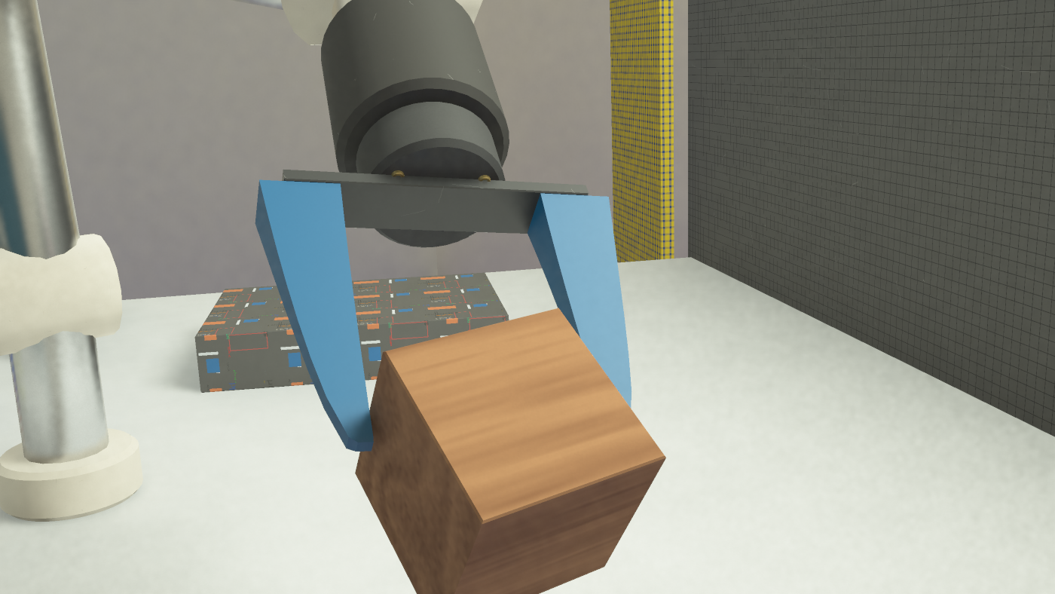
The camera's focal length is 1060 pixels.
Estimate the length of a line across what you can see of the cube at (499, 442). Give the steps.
Real size ≈ 8.9 cm
Edge pixels: (446, 336), (568, 581)
Apparent size = √((568 − 446)² + (581 − 336)²) = 274 px
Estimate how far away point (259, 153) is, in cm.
503.7
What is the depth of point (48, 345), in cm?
69.7
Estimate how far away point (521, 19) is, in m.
5.030
